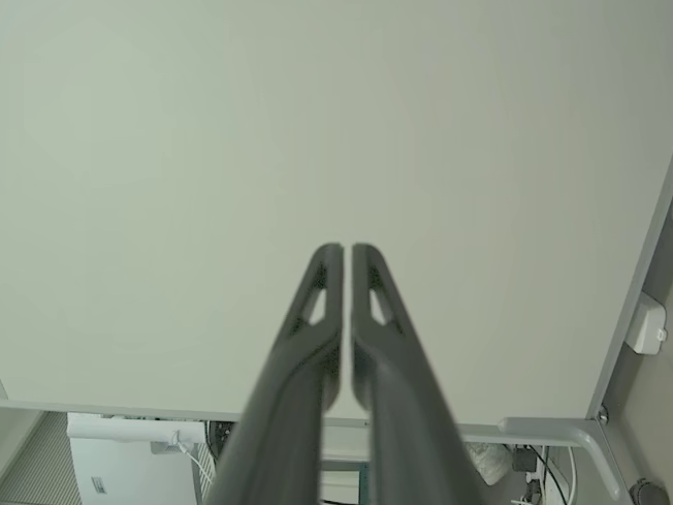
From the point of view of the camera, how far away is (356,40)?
0.64 meters

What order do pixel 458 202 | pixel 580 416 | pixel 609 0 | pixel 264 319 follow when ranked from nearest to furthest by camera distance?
pixel 609 0 → pixel 458 202 → pixel 264 319 → pixel 580 416

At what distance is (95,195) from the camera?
2.547 ft

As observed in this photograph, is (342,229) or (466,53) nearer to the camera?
(466,53)

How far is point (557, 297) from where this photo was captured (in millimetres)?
831

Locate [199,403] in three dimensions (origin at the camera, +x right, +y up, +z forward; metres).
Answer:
(-0.268, -0.295, 1.007)

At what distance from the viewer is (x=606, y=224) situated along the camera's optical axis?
0.76 m

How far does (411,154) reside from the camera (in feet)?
2.34

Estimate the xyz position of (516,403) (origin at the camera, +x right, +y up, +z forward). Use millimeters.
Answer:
(344, -289, 966)

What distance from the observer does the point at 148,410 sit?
1.02 m

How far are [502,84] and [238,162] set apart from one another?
1.255 ft

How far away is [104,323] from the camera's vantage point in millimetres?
910

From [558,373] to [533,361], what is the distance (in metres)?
0.06

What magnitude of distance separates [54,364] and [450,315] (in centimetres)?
74.5

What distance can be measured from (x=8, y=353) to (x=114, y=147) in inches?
20.04

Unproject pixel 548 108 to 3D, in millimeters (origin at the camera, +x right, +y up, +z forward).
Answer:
(288, 196, 669)

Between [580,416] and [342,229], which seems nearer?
[342,229]

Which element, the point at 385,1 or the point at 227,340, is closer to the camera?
the point at 385,1

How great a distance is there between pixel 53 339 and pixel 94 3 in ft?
1.98

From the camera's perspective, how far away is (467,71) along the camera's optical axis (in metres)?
0.65

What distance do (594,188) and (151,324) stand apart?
2.500 feet

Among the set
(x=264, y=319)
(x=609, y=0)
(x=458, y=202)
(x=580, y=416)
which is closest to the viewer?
(x=609, y=0)

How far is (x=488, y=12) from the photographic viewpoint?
2.006 feet
